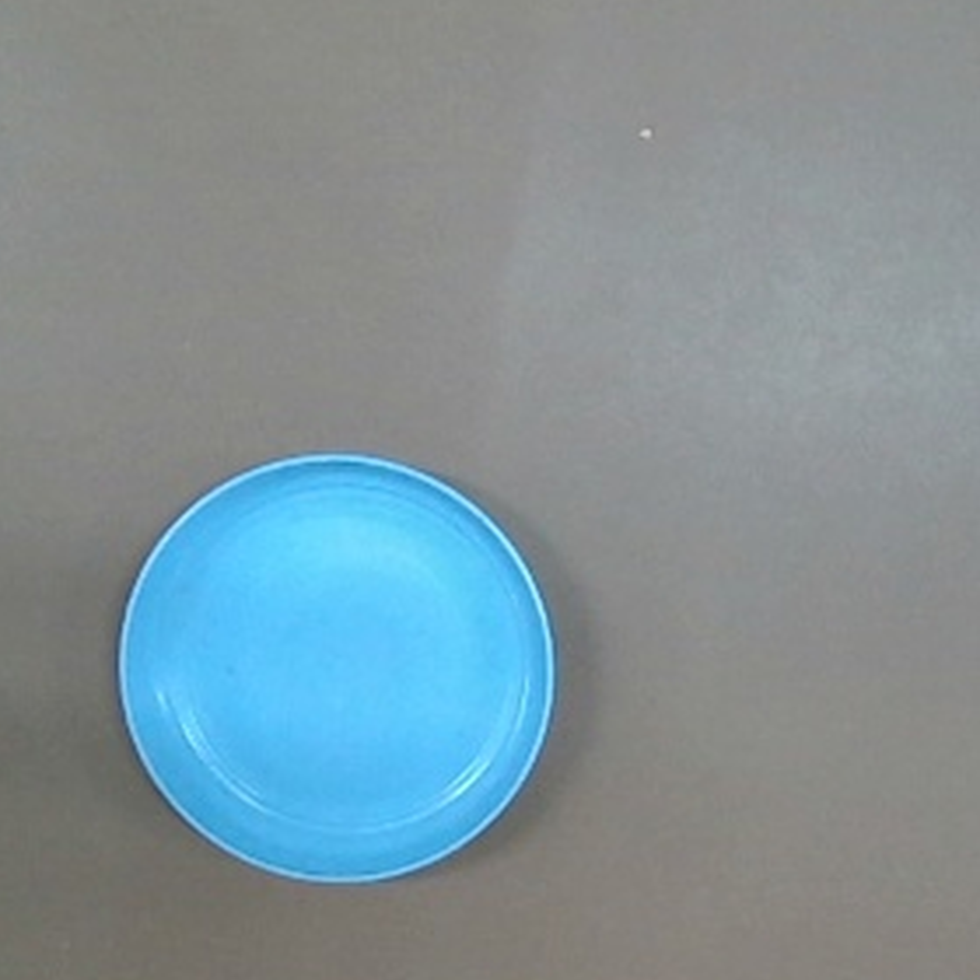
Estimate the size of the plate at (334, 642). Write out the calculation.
True size ≈ 19.8 cm
Opposite edges: (120, 668), (551, 668)
Size in pixels = 551 − 120 = 431 px
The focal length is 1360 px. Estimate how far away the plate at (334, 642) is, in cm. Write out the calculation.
Depth = focal length × true size ÷ size in pixels = 1360 × 19.8 ÷ 431 = 62.5 cm
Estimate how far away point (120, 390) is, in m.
0.628
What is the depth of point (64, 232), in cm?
62.0
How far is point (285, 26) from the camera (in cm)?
61.2
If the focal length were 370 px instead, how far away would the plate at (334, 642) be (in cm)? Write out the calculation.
Depth = focal length × true size ÷ size in pixels = 370 × 19.8 ÷ 431 = 17.0 cm
